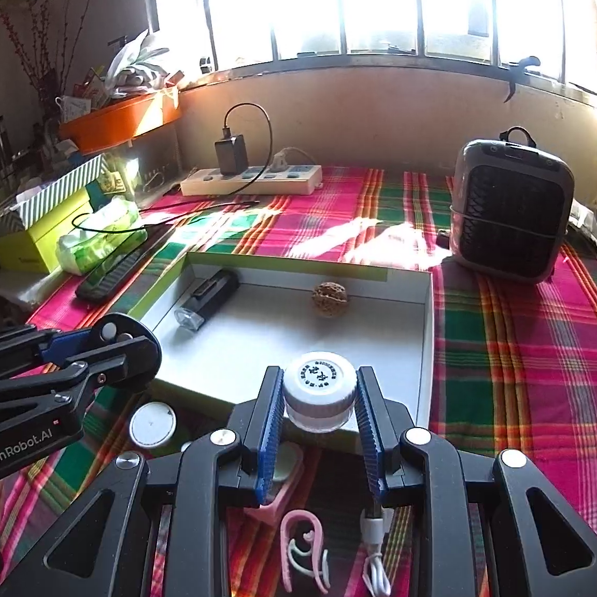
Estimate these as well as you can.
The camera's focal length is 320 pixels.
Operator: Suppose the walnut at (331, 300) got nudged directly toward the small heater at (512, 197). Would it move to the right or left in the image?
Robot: right
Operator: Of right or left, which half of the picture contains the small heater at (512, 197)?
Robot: right
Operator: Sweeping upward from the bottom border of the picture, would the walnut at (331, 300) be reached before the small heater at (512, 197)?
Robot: yes
